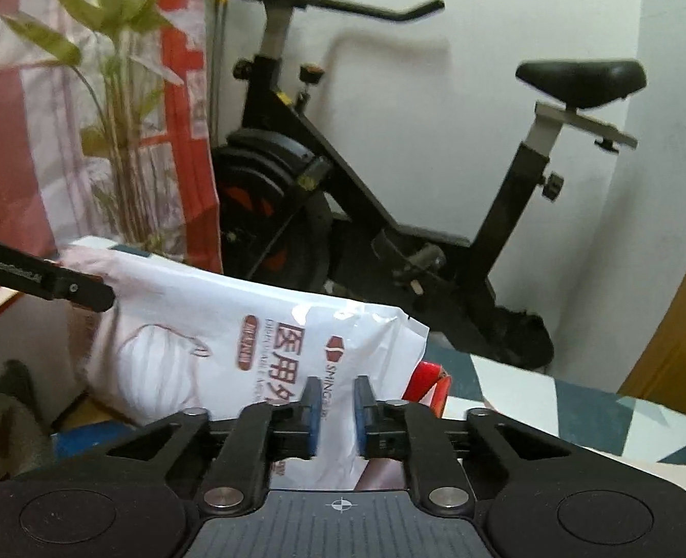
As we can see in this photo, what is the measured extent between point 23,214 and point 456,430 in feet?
2.041

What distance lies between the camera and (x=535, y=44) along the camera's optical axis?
0.692 meters

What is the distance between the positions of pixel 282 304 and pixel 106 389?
0.534ft

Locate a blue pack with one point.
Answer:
(79, 441)

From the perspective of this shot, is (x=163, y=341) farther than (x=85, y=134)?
No

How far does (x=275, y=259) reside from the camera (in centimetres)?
94.7

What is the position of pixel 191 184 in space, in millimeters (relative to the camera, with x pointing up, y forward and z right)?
(196, 730, -310)

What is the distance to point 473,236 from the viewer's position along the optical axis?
3.227 feet

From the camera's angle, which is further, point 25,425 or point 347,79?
point 347,79

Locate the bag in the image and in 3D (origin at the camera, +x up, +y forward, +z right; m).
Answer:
(232, 341), at (-0.033, 0.196, -0.059)

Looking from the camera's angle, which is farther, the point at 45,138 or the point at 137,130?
the point at 137,130

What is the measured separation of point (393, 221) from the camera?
2.627 ft

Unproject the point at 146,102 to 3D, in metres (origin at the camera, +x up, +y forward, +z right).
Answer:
(0.317, 0.565, -0.347)

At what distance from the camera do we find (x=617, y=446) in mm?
264

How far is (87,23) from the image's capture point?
391 millimetres

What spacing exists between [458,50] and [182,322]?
90.0 centimetres

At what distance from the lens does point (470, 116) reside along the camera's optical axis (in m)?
0.846

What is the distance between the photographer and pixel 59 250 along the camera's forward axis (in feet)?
1.651

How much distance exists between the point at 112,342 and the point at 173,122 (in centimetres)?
56.4
